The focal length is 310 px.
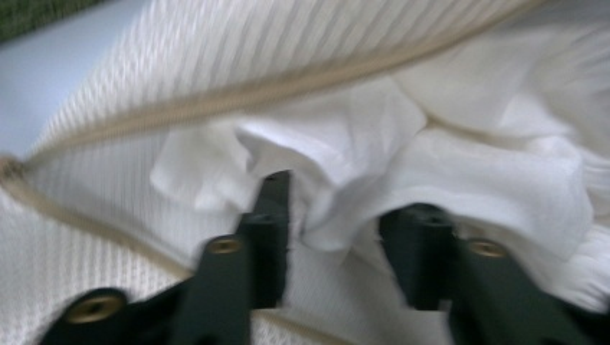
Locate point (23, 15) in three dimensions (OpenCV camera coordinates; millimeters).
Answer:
(-193, -109, 214)

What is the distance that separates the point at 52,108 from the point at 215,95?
142mm

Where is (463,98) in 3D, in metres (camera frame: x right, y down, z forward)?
(0.066, -0.031, 0.128)

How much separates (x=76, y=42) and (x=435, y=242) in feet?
0.849

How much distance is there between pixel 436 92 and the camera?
0.425 ft

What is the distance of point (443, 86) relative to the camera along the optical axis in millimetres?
128

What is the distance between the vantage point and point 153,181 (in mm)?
123

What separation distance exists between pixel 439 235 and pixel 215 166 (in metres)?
0.088

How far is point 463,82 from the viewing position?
0.414ft

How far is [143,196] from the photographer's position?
0.123 m

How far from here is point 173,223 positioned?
4.85 inches

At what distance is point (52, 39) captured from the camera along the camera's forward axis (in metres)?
0.216

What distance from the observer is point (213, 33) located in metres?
0.098

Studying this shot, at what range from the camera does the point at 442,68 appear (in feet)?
0.414

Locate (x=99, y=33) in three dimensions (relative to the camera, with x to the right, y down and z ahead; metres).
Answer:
(-0.145, -0.099, 0.220)
